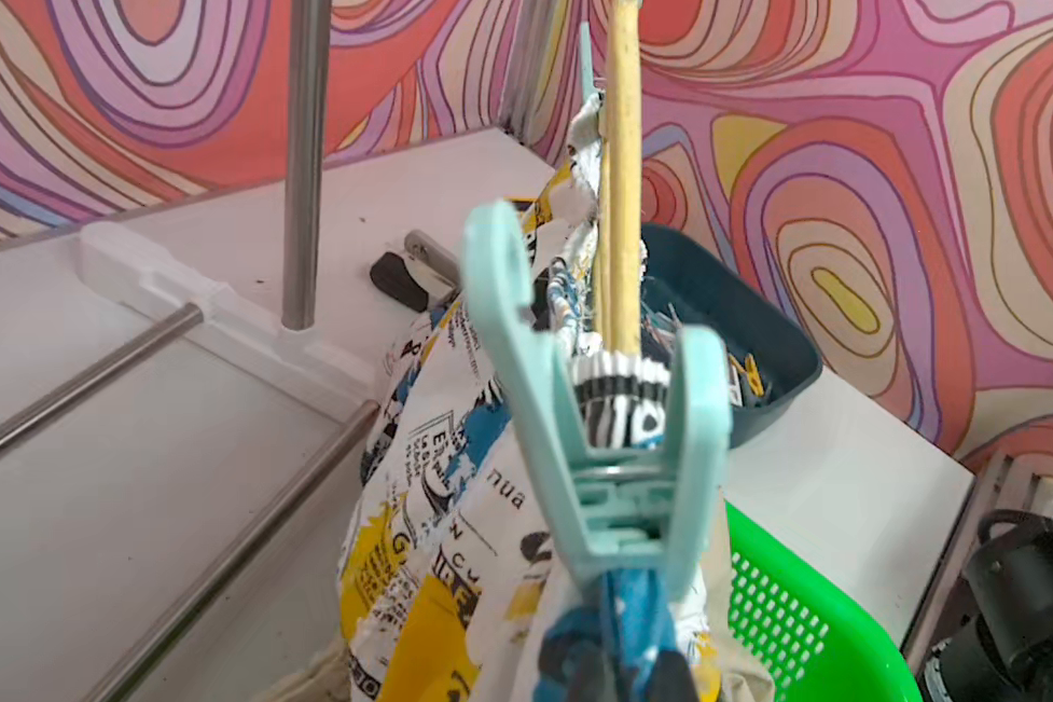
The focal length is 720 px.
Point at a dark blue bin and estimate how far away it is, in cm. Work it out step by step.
Pixel: (712, 299)
Opposite edges: (667, 227), (782, 409)
Size in pixels = √((782 − 667)² + (409 − 227)²) = 215 px
Actual size ≈ 22.2 cm
Distance = focal length × actual size ÷ size in pixels = 720 × 22.2 ÷ 215 = 74.3 cm
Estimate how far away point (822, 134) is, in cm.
78.3
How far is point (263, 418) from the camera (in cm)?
53.6
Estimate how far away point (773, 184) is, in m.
0.84
